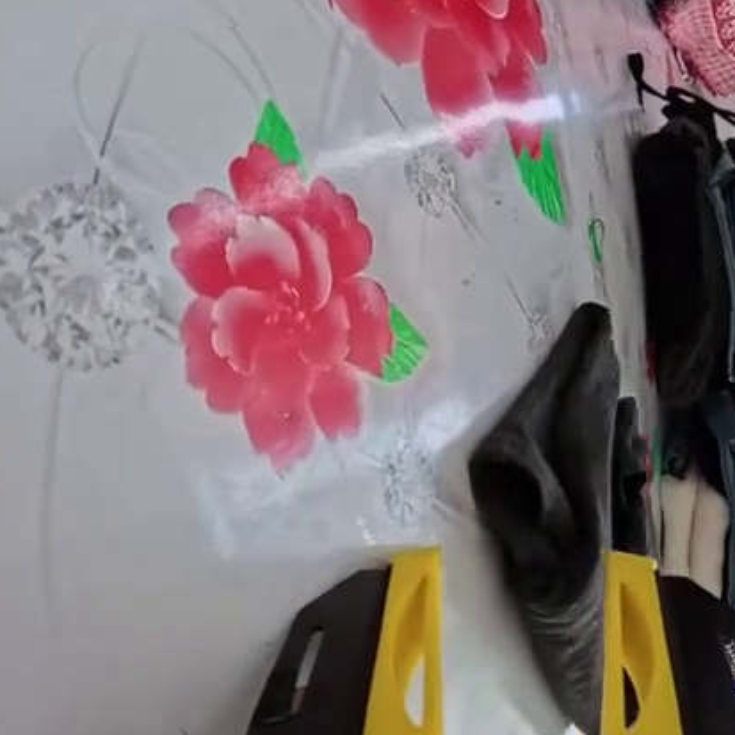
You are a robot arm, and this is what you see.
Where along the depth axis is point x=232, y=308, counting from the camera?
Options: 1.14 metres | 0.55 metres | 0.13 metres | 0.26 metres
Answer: 0.13 metres
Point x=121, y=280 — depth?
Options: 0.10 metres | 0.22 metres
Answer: 0.10 metres
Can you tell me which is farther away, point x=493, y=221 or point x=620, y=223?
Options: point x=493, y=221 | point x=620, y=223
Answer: point x=620, y=223
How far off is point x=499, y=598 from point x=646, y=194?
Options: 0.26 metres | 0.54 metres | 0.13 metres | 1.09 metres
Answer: 0.54 metres
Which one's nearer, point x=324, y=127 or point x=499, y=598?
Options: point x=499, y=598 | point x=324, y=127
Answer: point x=324, y=127
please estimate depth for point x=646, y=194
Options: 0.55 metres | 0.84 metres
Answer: 0.55 metres
